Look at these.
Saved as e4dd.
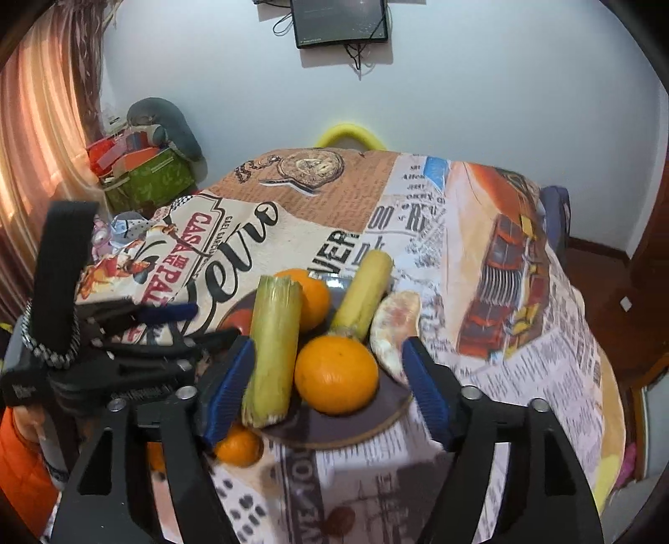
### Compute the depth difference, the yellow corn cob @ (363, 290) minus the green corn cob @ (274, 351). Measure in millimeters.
72

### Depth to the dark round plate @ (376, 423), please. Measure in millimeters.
166

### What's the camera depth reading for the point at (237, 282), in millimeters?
319

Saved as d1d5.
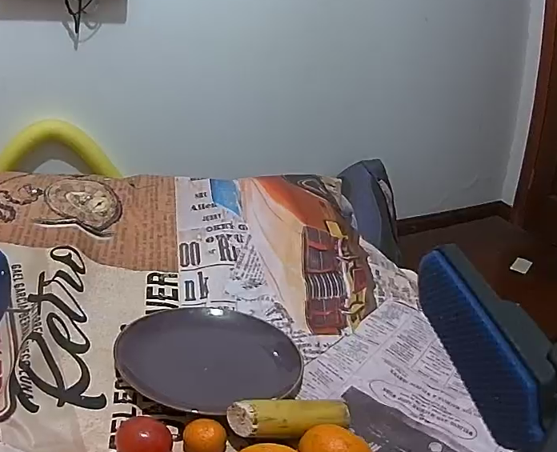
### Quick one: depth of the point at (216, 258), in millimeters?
712

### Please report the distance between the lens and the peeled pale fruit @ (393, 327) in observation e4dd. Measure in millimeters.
226

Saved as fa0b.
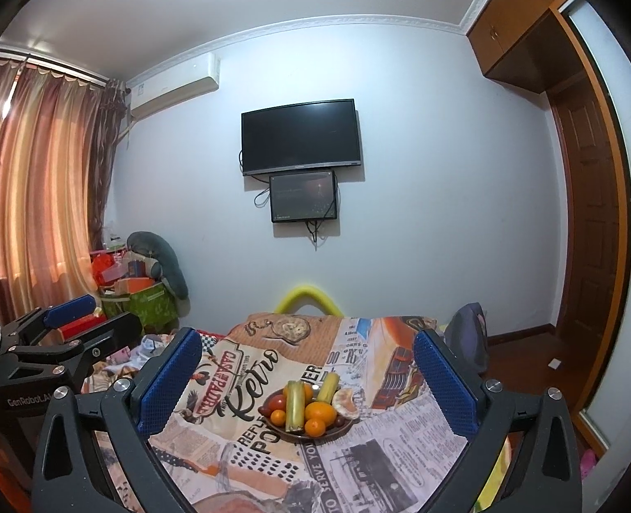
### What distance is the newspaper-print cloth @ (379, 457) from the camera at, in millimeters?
333

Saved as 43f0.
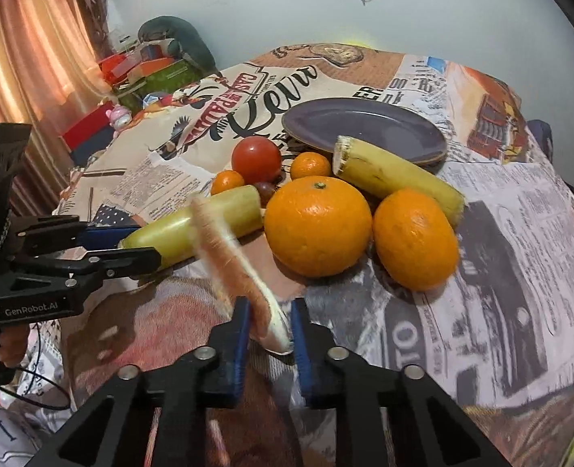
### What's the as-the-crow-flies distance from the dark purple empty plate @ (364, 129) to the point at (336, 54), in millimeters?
349

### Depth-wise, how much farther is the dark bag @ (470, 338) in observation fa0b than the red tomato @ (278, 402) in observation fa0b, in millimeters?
826

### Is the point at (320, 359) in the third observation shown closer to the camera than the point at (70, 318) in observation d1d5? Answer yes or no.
no

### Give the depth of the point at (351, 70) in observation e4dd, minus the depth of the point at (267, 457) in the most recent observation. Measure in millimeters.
796

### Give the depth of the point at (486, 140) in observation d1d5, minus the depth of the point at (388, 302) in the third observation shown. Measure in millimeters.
642

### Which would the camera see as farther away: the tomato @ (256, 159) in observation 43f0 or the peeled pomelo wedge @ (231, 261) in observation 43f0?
tomato

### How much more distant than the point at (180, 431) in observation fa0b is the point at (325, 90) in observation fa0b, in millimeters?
1048

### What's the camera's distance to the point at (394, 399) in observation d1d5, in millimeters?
494

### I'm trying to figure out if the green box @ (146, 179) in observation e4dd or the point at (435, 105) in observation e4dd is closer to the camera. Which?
point at (435, 105) in observation e4dd

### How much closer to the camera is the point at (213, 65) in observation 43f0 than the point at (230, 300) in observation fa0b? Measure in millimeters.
376

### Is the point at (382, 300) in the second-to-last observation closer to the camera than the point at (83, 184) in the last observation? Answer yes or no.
no

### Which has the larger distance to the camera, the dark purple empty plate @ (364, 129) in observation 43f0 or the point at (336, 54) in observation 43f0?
point at (336, 54) in observation 43f0

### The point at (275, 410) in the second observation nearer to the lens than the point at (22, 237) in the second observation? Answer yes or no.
yes

